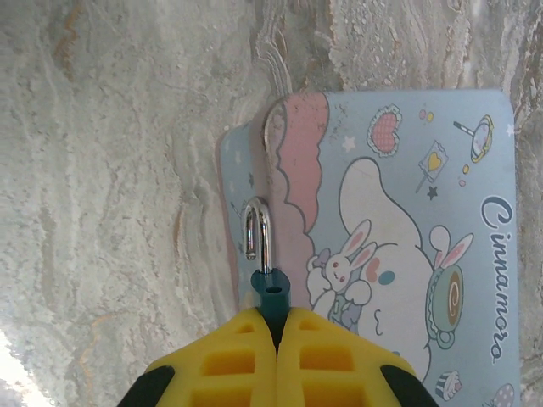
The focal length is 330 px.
More than 4cm between the camera and the padlock seen at (271,298)?
Answer: Yes
How far off is the shiny silver U-shaped shackle seen at (257,231) from whoever took this picture?
Answer: Around 10.8cm
Distance, the shiny silver U-shaped shackle seen at (257,231) to the padlock seen at (271,298)?
Answer: Around 2.7cm
What depth would a depth sensor at the camera report for the point at (354,188)?
Answer: Around 12.2cm
What's the z-distance of the point at (53,259) from the camera?
Answer: Around 14.7cm
delta depth the point at (340,36) vs the point at (198,165)?
Answer: Around 2.9cm
